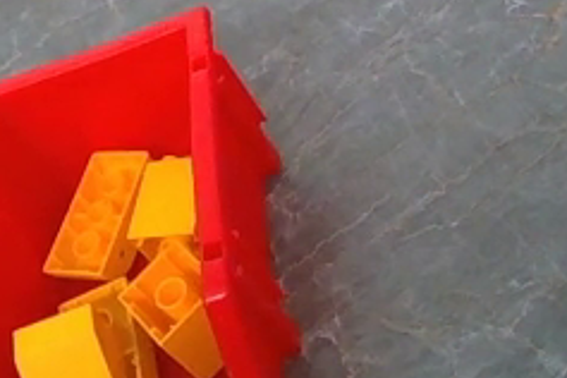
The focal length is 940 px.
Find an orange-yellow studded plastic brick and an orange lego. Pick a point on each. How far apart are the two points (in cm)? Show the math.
Orange-yellow studded plastic brick: at (94, 247), depth ≈ 40.7 cm
Orange lego: at (104, 300), depth ≈ 37.1 cm
Gap in the image plane ≈ 1.8 cm
Depth gap = 40.7 - 37.1 = 3.6 cm
Total distance = sqrt(gap in the image plane^2 + depth gap^2) = sqrt(1.8^2 + 3.6^2) = 4.0 cm
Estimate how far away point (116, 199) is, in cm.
42.3
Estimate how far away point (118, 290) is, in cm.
37.2
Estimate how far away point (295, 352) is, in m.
0.360
